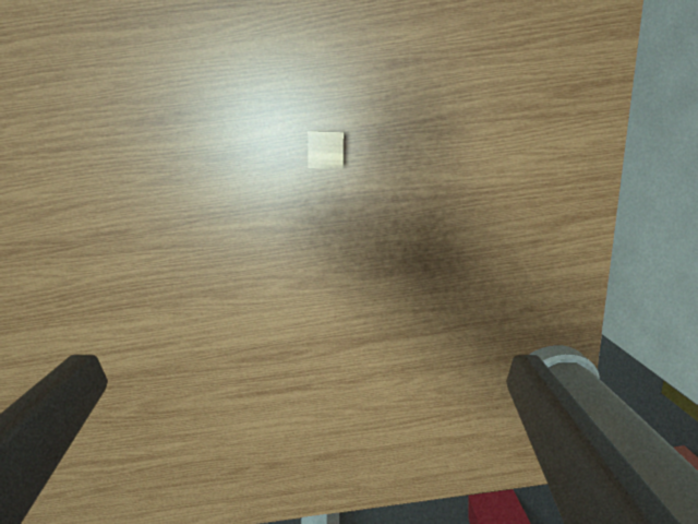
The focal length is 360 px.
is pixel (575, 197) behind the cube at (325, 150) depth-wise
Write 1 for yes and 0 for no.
1
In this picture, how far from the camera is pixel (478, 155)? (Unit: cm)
32 centimeters
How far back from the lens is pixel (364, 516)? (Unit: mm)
1558 millimeters
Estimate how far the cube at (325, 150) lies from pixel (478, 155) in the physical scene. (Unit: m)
0.14 meters
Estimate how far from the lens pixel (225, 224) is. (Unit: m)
0.33 meters
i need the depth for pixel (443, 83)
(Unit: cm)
30 centimeters
